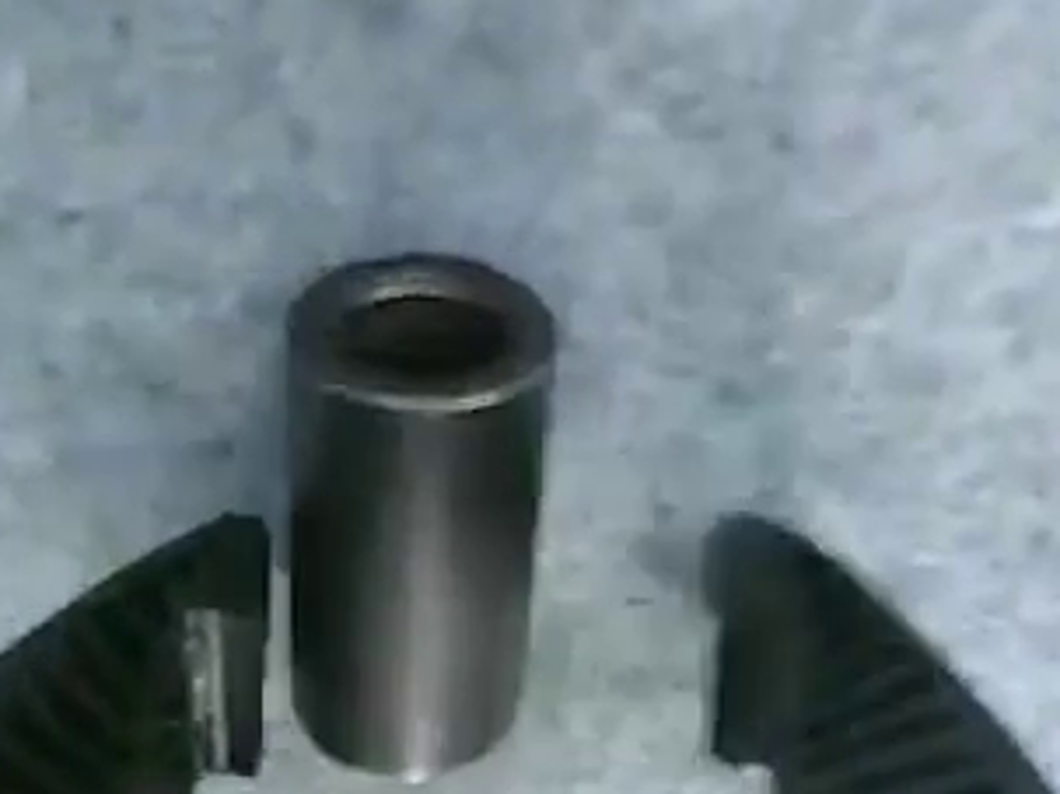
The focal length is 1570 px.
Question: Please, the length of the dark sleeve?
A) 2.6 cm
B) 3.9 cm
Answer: B

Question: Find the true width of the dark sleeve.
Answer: 1.7 cm

